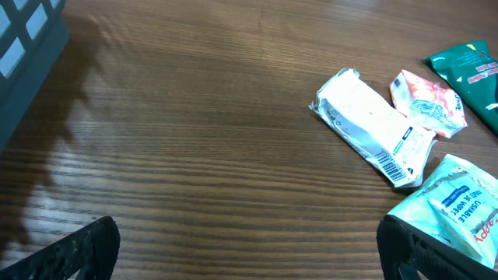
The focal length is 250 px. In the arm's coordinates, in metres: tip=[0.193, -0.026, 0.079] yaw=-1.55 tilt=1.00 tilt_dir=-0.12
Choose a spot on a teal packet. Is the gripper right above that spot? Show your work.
Teal packet: pixel (464, 64)
Going straight down, the gripper lands at: (217, 255)
Error right in the image ≈ 0.312 m
Error up in the image ≈ 0.242 m
Image right, in the arm's axes = (cos(yaw), sin(yaw)) = (cos(-1.55), sin(-1.55)) = (0.021, -1.000)
Image up, in the arm's axes = (-sin(yaw), cos(yaw)) = (1.000, 0.021)
Move = error right × image right + error up × image up = 0.312 × (0.021, -1.000) + 0.242 × (1.000, 0.021) = (0.249, -0.307) m
Goal = tip + move = (0.193, -0.026) + (0.249, -0.307) = (0.442, -0.333) m
Length of the move = √(0.249² + (-0.307)²) = 0.395 m
Lined up (within 0.02 m)? 0.395 ≥ 0.02, so no
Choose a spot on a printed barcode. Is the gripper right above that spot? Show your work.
Printed barcode: pixel (393, 170)
Going straight down, the gripper lands at: (217, 255)
Error right in the image ≈ 0.154 m
Error up in the image ≈ 0.075 m
Image right, in the arm's axes = (cos(yaw), sin(yaw)) = (cos(-1.55), sin(-1.55)) = (0.021, -1.000)
Image up, in the arm's axes = (-sin(yaw), cos(yaw)) = (1.000, 0.021)
Move = error right × image right + error up × image up = 0.154 × (0.021, -1.000) + 0.075 × (1.000, 0.021) = (0.078, -0.152) m
Goal = tip + move = (0.193, -0.026) + (0.078, -0.152) = (0.271, -0.178) m
Length of the move = √(0.078² + (-0.152)²) = 0.171 m
Lined up (within 0.02 m)? 0.171 ≥ 0.02, so no
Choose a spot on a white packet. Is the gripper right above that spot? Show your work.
White packet: pixel (393, 143)
Going straight down, the gripper lands at: (217, 255)
Error right in the image ≈ 0.154 m
Error up in the image ≈ 0.098 m
Image right, in the arm's axes = (cos(yaw), sin(yaw)) = (cos(-1.55), sin(-1.55)) = (0.021, -1.000)
Image up, in the arm's axes = (-sin(yaw), cos(yaw)) = (1.000, 0.021)
Move = error right × image right + error up × image up = 0.154 × (0.021, -1.000) + 0.098 × (1.000, 0.021) = (0.101, -0.152) m
Goal = tip + move = (0.193, -0.026) + (0.101, -0.152) = (0.294, -0.178) m
Length of the move = √(0.101² + (-0.152)²) = 0.182 m
Lined up (within 0.02 m)? 0.182 ≥ 0.02, so no
